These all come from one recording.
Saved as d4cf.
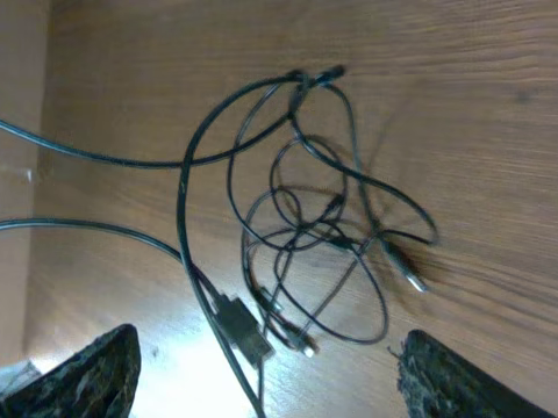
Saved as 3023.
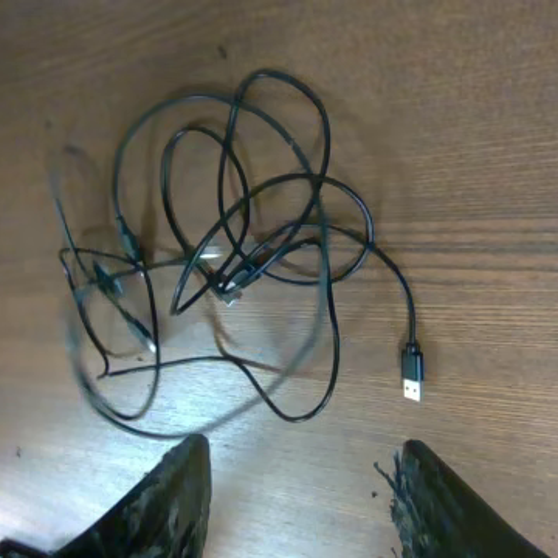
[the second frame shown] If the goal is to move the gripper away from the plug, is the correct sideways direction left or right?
left
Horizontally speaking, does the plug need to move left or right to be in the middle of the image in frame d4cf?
left
